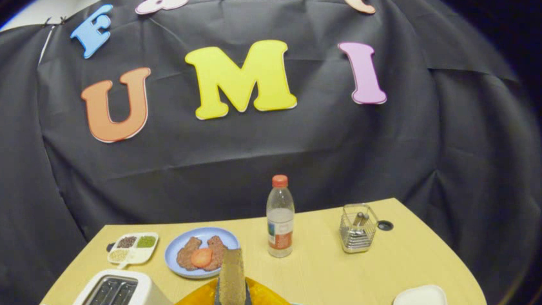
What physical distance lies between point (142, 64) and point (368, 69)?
2.894 feet

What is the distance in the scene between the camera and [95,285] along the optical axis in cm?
16.2

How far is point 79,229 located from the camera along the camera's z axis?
0.598 meters

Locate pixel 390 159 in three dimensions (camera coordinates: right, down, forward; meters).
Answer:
(0.541, 0.009, 0.820)

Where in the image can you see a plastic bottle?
[280, 216]

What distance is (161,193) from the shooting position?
724 millimetres

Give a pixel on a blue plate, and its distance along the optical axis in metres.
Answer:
(179, 244), 0.500 metres

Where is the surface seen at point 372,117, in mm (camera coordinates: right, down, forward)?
(421, -180, 772)

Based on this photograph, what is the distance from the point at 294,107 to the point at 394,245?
614mm

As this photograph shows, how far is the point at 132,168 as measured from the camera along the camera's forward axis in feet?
2.235

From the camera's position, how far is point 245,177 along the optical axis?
0.766m

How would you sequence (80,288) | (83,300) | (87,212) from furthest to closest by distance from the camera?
(87,212)
(80,288)
(83,300)

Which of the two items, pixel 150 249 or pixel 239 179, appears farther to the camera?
pixel 239 179

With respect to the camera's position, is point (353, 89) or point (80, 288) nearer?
point (80, 288)

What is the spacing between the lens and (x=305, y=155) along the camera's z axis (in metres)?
0.777

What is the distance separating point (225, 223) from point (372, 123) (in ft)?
2.356

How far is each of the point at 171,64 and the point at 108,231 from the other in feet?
2.540

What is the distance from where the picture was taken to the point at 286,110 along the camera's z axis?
0.747m

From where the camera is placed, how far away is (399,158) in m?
0.816

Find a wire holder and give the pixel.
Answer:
(358,228)
